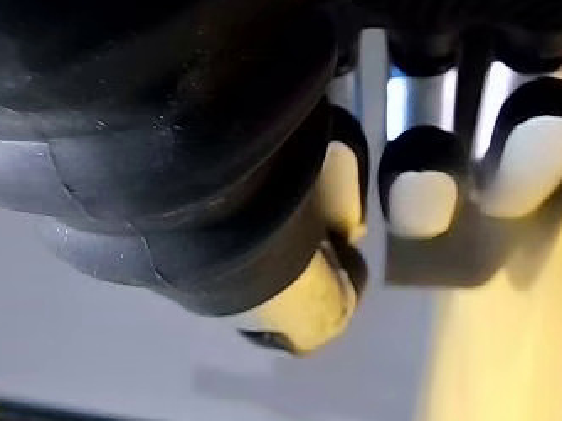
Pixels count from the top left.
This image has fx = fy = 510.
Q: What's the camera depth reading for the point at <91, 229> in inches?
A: It's roughly 2.8 inches from the lens.
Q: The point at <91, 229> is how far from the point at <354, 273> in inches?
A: About 2.5 inches apart.
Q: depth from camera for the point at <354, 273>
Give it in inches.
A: Close to 4.6 inches.
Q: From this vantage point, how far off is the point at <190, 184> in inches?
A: I'd say 2.6 inches.
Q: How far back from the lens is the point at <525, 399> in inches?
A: Depth: 5.8 inches.
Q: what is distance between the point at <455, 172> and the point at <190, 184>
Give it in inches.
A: Roughly 2.6 inches.
